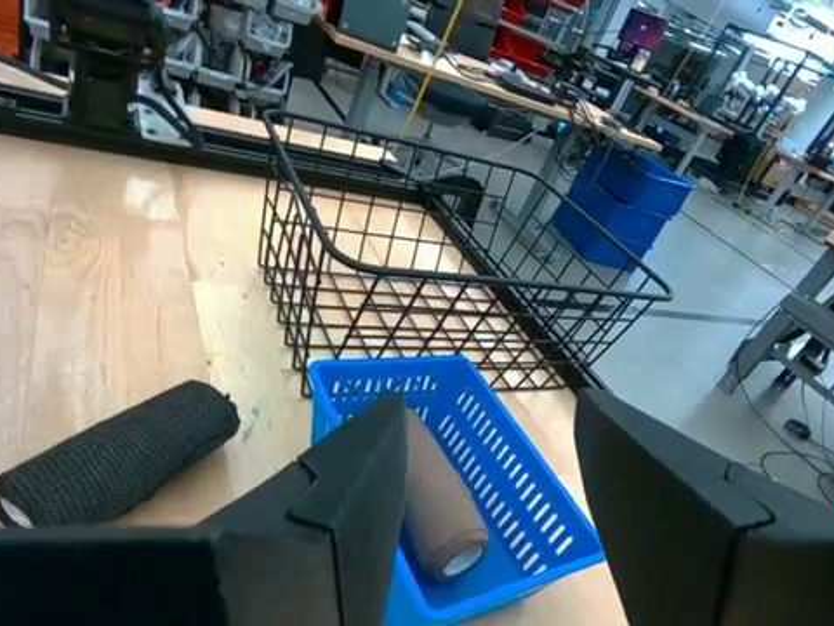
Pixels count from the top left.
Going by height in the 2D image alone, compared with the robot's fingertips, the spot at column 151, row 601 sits lower.
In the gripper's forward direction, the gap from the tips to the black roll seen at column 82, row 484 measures 10.1 centimeters.
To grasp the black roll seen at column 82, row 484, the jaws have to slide left.
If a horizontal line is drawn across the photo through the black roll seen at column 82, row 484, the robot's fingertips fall above it.
